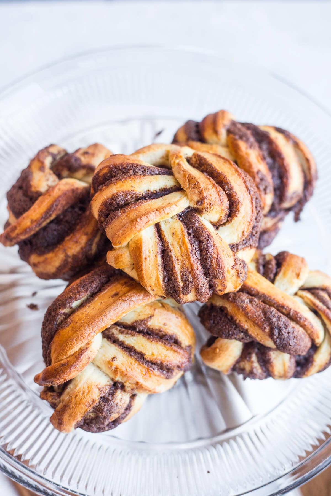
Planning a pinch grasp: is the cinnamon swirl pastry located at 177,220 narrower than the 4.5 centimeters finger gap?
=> no
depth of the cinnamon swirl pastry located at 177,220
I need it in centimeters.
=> 33.0 centimeters
